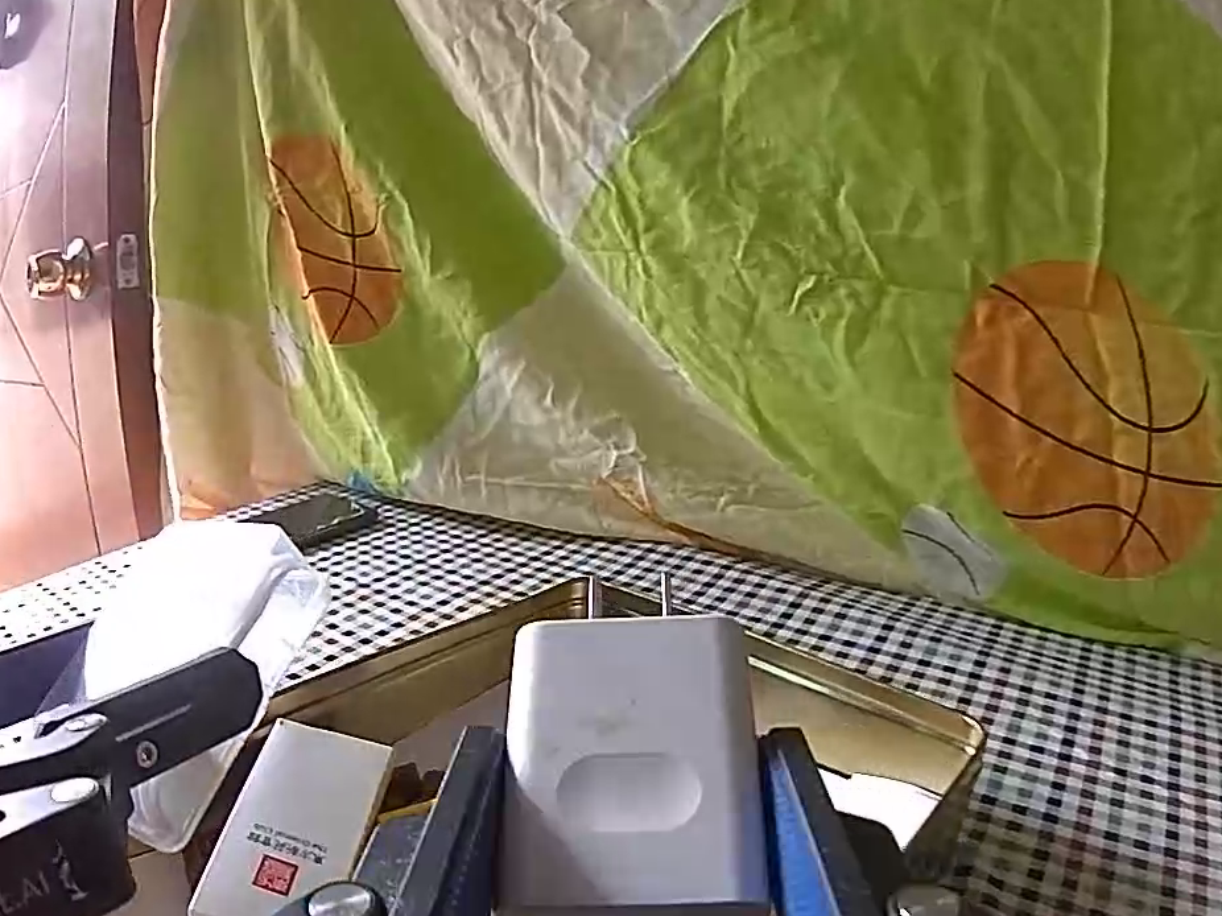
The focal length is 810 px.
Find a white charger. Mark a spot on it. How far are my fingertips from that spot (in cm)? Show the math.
Where the fingertips would meet: at (633, 763), depth ~ 12.9 cm
White charger: at (635, 807), depth ~ 10.5 cm
Ahead = object depth - fingertip depth = 10.5 - 12.9 = -2.4 cm
Right of the fingertips ~ 0.0 cm
Down from the fingertips ~ -0.1 cm
Total distance = sqrt(ahead**2 + right**2 + down**2) = sqrt((-2.4)**2 + 0.0**2 + (-0.1)**2) = 2.4 cm
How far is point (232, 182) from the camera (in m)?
0.58
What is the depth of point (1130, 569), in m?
0.37
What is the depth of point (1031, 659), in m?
0.40
